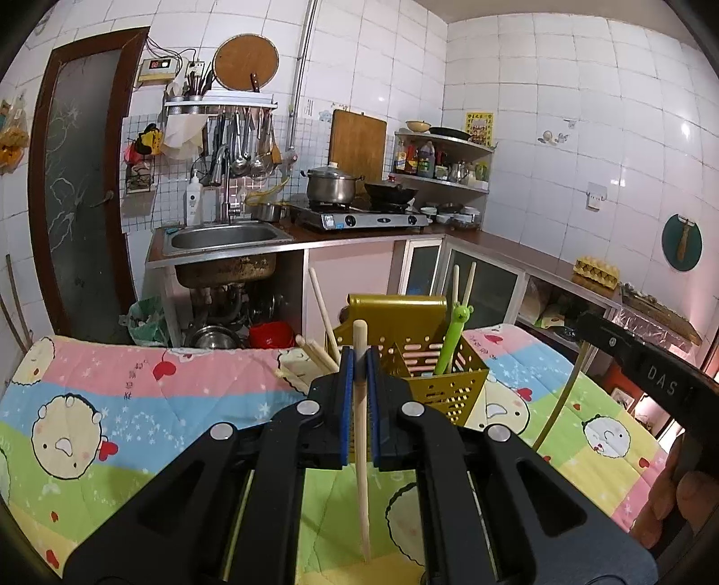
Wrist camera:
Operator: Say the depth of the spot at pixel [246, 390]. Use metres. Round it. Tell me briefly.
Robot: Depth: 0.3 meters.
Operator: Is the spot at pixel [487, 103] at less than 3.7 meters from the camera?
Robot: Yes.
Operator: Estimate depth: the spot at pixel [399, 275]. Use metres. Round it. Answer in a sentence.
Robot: That's 1.5 meters.
